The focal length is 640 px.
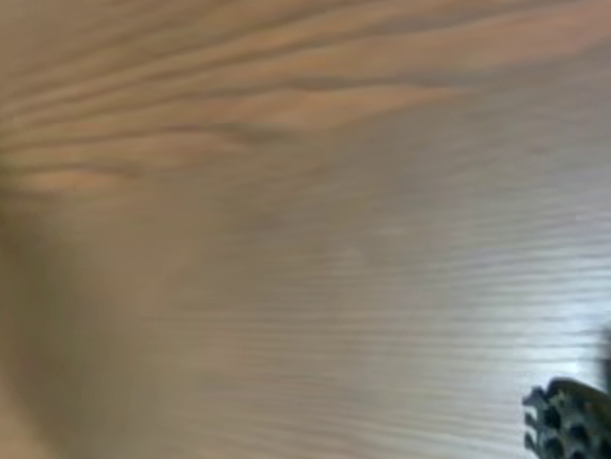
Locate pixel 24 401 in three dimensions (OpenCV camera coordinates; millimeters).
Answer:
(-220, 136, 470)

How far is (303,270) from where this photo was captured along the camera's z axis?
11.07 inches

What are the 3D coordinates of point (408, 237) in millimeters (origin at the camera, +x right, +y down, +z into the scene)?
(38, 3, 249)

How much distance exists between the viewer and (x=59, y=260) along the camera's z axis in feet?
1.272

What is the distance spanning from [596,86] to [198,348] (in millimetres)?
220

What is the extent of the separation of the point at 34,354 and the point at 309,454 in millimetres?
240

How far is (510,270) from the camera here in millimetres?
232

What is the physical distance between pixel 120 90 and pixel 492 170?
0.615ft

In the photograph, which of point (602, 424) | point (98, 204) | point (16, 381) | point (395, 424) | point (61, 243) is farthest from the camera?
point (16, 381)

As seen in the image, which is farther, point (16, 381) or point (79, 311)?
point (16, 381)

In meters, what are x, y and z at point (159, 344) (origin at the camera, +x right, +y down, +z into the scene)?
(-0.083, 0.065, 0.352)

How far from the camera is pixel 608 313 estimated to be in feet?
0.717

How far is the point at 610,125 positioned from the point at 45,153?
0.964 ft

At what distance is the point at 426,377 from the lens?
26.2cm

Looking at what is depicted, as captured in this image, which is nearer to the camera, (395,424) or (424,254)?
(424,254)

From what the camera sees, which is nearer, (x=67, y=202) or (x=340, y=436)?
(x=340, y=436)

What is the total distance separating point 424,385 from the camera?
0.864 feet

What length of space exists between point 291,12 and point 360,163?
64 mm

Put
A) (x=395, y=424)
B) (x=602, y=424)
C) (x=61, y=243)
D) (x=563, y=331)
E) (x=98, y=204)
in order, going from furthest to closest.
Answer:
(x=61, y=243), (x=98, y=204), (x=395, y=424), (x=563, y=331), (x=602, y=424)

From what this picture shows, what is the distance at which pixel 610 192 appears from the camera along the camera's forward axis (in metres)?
0.208

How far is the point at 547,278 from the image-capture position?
225 mm

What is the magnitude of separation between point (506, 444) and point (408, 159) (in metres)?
0.112

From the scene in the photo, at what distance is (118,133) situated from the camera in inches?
12.73
